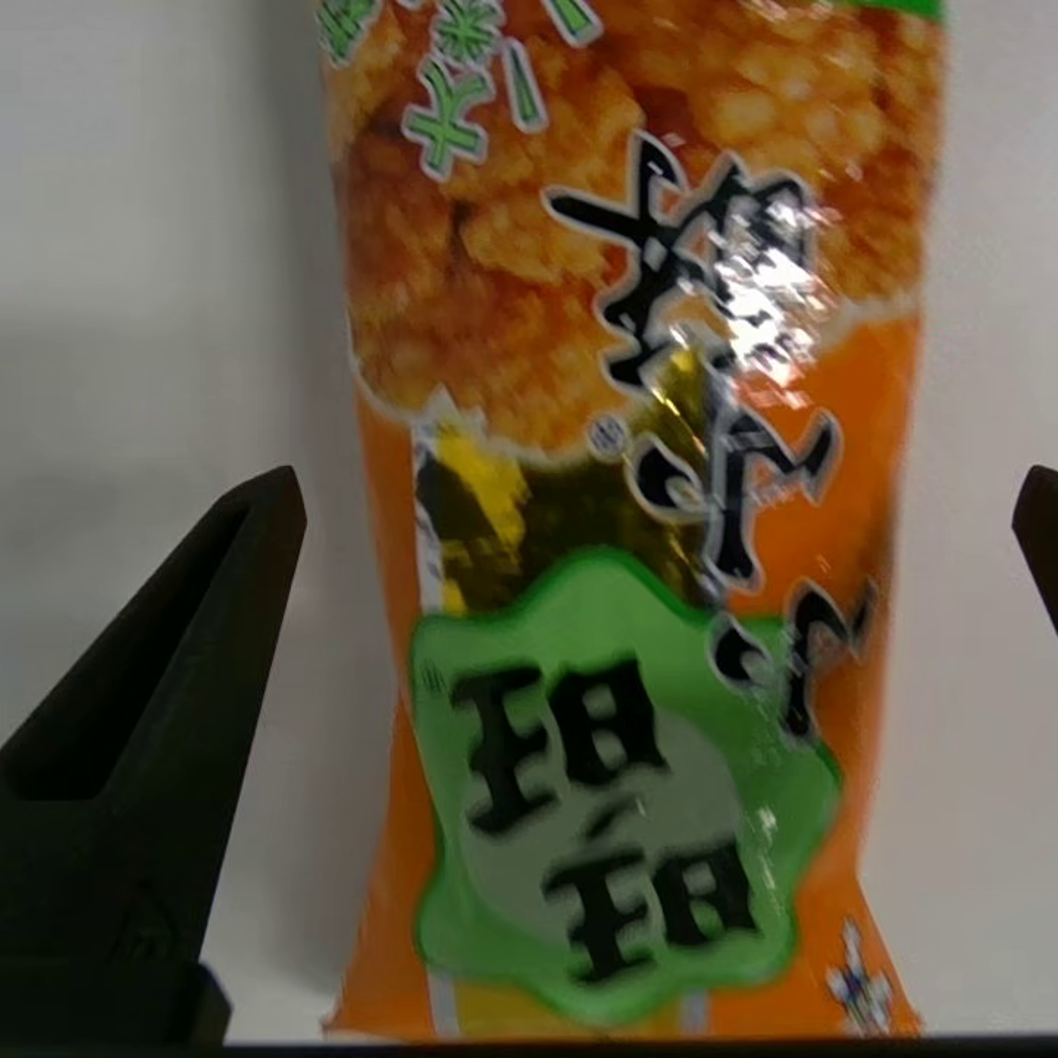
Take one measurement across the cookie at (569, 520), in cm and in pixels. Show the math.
Real size ≈ 7.5 cm
Endpoints: (373, 520), (895, 520)
Size in pixels = 895 - 373 = 522 px
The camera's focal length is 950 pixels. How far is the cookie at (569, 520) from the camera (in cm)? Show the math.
Depth = focal length × real size / size in pixels = 950 × 7.5 / 522 = 13.6 cm
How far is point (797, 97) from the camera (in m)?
0.117
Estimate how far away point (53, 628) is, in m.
0.182
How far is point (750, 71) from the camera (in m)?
0.115
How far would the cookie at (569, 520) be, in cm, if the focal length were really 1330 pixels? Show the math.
Depth = focal length × real size / size in pixels = 1330 × 7.5 / 522 = 19.1 cm
